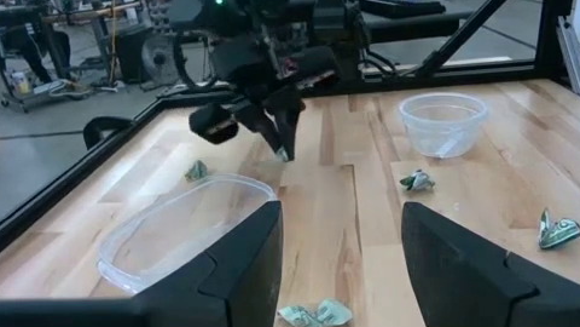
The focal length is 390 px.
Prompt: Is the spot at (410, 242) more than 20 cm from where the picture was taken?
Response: nope

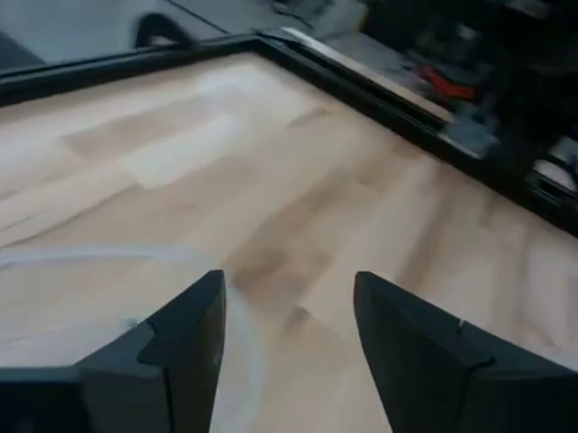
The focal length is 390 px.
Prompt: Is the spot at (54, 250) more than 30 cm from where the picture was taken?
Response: nope

